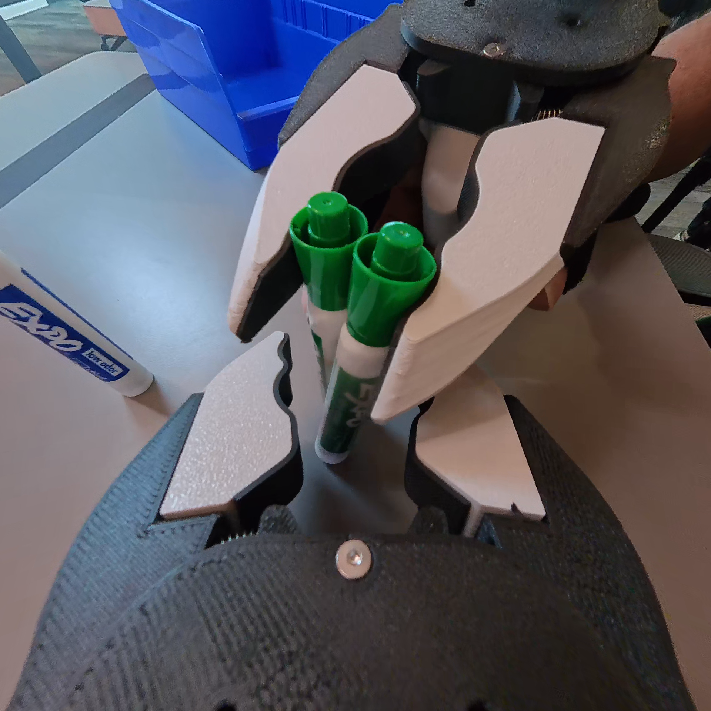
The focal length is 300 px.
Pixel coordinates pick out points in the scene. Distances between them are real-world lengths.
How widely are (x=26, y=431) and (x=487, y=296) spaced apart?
0.23 m

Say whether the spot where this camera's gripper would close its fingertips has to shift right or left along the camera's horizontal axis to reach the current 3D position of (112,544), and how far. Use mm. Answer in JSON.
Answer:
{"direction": "left", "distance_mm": 44}

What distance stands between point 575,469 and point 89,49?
185.55 inches

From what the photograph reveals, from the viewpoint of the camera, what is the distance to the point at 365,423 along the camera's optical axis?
16.6 centimetres

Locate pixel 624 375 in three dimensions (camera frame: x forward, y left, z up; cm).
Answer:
(18.3, -16.5, -1.2)

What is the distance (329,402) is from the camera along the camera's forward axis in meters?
0.11

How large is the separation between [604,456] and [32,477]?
29.3 centimetres

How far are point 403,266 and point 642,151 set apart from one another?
69mm

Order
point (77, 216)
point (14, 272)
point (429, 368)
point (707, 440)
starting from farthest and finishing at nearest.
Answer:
point (77, 216), point (707, 440), point (14, 272), point (429, 368)

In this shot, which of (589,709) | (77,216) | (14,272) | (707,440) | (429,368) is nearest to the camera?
(589,709)

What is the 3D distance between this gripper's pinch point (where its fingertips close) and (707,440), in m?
0.20

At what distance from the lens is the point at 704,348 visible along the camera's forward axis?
0.19 m

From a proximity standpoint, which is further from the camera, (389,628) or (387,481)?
(387,481)

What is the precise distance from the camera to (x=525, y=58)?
0.269 ft

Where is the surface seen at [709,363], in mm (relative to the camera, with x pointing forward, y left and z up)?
(187, -222, -5)

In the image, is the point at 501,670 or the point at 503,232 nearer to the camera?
the point at 501,670

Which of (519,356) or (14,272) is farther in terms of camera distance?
(519,356)

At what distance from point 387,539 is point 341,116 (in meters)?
0.11

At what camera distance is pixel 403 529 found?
13.9 cm

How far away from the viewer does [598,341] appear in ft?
0.64

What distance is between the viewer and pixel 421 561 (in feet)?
0.16

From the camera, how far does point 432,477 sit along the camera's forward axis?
0.07 m

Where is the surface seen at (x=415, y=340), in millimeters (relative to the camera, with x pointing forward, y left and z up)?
(63, -13, 3)

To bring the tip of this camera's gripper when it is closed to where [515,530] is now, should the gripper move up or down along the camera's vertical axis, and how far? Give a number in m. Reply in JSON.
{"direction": "down", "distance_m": 0.043}

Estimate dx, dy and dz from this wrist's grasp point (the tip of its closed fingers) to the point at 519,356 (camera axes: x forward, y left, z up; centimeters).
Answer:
(4.6, -10.5, -0.9)

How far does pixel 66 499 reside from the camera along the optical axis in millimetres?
144

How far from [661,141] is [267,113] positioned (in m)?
0.29
